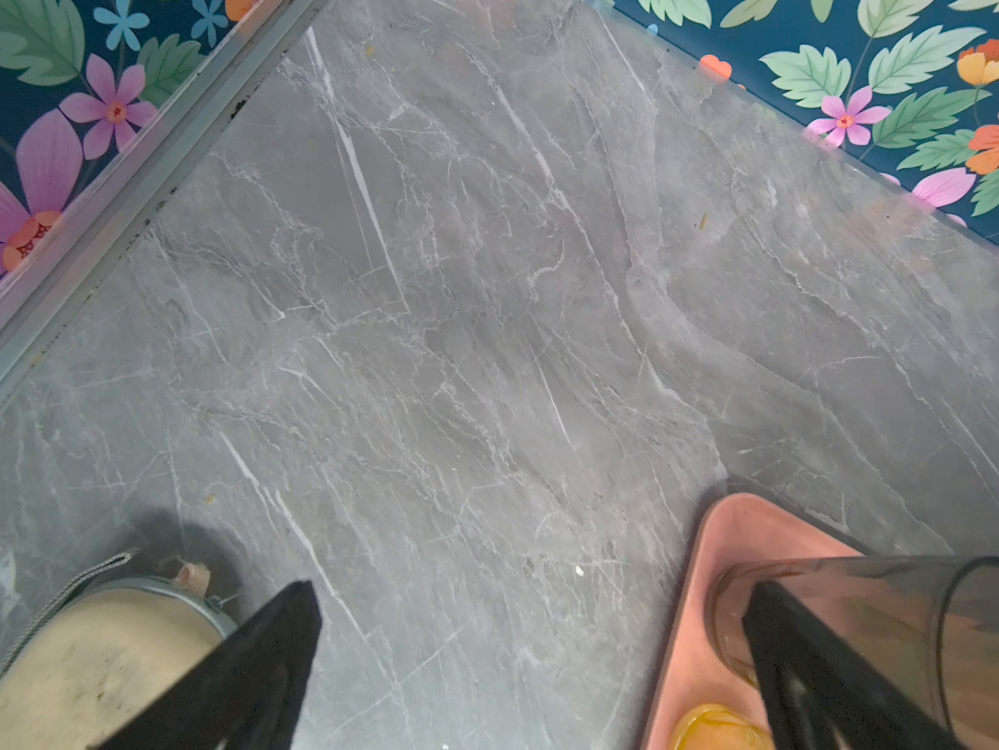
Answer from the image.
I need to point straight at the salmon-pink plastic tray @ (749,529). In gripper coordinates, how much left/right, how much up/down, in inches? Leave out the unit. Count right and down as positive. (5.2, 5.5)
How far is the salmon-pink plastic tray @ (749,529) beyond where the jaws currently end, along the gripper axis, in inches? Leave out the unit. 5.8
